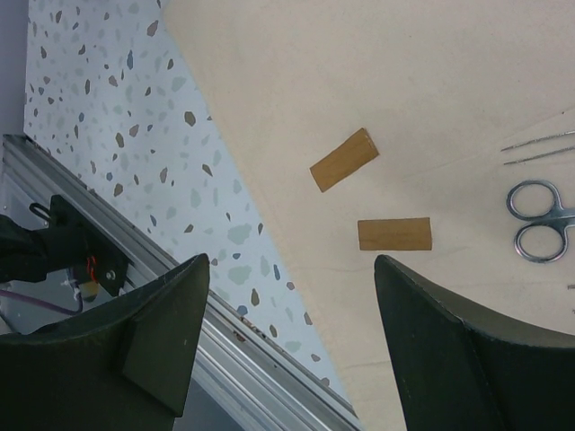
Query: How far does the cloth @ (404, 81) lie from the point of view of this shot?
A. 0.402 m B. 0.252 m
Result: B
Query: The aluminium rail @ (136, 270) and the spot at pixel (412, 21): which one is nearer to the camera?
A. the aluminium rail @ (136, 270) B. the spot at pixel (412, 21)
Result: B
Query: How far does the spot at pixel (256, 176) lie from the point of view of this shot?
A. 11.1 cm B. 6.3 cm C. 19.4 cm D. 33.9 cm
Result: D
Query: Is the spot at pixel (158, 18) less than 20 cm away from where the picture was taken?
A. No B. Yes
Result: A
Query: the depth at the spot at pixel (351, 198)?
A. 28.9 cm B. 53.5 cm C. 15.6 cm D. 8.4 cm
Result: A
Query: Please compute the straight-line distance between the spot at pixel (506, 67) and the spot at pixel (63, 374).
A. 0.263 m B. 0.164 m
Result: A
